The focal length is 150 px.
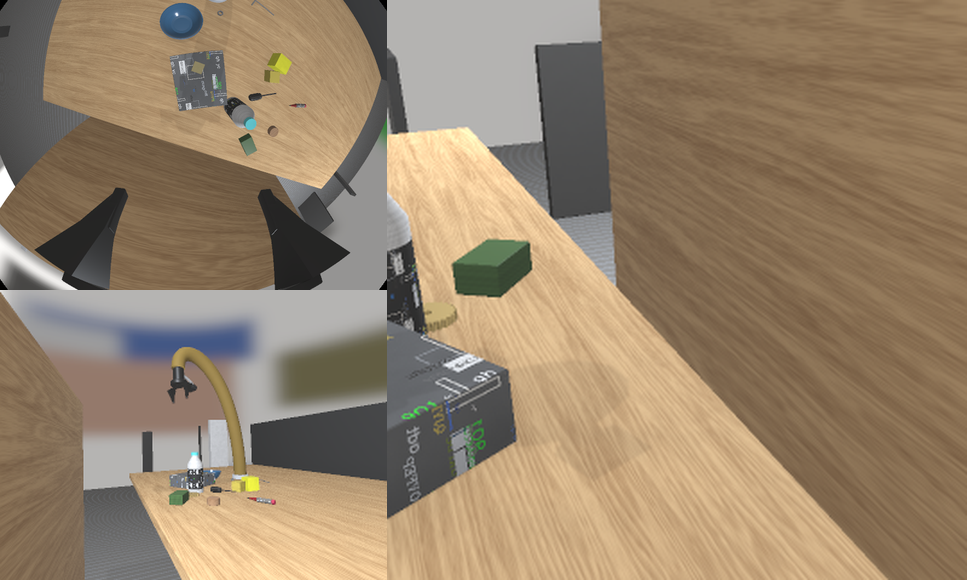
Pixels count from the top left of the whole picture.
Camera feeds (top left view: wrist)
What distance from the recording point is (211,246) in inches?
20.99

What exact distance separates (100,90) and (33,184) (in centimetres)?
54.1

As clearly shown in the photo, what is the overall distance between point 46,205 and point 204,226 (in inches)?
28.17

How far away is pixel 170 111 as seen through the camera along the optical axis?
478 mm

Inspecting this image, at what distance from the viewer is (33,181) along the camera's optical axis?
35.9 centimetres

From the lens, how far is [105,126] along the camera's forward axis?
3.084 feet

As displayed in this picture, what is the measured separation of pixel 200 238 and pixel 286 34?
0.875 metres

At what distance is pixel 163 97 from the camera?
45.1 centimetres

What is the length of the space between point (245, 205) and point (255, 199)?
0.464 feet

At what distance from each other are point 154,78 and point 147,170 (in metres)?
0.525

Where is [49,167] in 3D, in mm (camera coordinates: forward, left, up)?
(469, 709, -112)

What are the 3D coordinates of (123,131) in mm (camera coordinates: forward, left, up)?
(994, 515, 100)

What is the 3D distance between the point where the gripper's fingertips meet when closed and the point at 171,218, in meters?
0.582

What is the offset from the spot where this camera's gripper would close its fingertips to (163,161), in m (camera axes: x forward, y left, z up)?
(0.806, 0.191, -0.069)

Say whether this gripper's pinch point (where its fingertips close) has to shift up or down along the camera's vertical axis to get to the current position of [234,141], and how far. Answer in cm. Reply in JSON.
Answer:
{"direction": "up", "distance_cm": 4.8}

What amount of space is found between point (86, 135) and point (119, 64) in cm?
64.0

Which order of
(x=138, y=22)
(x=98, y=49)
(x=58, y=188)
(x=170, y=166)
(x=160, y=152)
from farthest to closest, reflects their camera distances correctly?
(x=160, y=152)
(x=170, y=166)
(x=58, y=188)
(x=98, y=49)
(x=138, y=22)

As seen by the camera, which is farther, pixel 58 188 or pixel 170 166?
pixel 170 166

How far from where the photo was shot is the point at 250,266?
47.8cm

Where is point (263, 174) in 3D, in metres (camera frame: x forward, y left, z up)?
(1.283, -0.673, -0.288)

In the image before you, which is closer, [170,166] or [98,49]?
[98,49]

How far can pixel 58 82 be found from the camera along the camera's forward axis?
370 mm

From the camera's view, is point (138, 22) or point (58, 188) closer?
point (138, 22)

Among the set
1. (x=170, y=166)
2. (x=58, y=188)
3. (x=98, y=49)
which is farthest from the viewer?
(x=170, y=166)

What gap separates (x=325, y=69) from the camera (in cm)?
38.3

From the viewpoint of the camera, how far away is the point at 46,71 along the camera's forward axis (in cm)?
33.0
